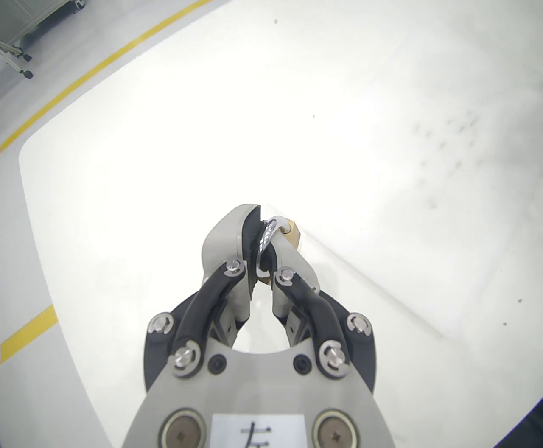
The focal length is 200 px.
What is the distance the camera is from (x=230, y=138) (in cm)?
22.4

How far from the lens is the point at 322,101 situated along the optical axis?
0.220m

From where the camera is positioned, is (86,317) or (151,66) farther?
(151,66)

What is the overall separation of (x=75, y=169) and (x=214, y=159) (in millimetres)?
182

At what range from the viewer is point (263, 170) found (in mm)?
211

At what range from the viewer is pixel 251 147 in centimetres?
21.8

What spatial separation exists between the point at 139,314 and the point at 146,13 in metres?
2.331

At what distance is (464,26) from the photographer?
8.73 inches

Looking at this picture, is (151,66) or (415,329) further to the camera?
(151,66)

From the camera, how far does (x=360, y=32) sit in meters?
0.236

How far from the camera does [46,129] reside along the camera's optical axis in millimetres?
263

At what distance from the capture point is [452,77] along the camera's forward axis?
207mm

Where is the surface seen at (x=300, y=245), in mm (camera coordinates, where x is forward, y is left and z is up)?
(191, -34, -20)

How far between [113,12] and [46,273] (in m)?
2.564

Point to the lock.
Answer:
(293,232)

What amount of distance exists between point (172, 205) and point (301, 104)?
0.593 ft

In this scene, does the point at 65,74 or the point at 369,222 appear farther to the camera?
the point at 65,74

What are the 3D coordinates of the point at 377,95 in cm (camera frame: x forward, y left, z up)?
(21.4, -12.4, 14.1)
